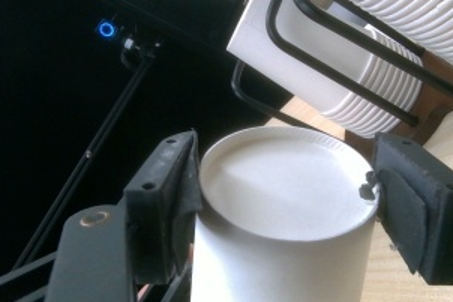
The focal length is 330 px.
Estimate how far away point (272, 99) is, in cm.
155.4
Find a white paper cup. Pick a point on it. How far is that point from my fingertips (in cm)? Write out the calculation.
Where the fingertips would meet: at (280, 151), depth ≈ 11.2 cm
White paper cup: at (284, 224), depth ≈ 8.1 cm
Forward = object depth - fingertip depth = 8.1 - 11.2 = -3.1 cm
Right of the fingertips ≈ -0.1 cm
Down from the fingertips ≈ 1.6 cm
Straight-line distance = sqrt(forward^2 + right^2 + down^2) = sqrt((-3.1)^2 + (-0.1)^2 + 1.6^2) = 3.5 cm
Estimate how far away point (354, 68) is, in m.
0.216
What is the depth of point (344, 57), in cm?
21.5
